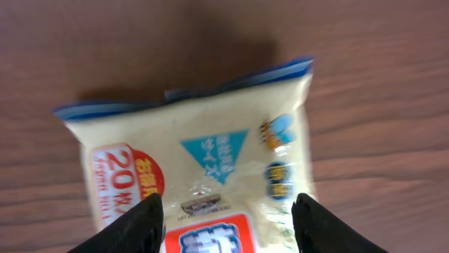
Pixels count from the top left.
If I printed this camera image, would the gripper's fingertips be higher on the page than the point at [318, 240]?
yes
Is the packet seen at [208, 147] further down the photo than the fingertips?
no
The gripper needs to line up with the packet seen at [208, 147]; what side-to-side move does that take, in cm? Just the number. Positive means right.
-0.8
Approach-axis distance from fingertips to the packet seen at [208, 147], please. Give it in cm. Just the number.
2.2
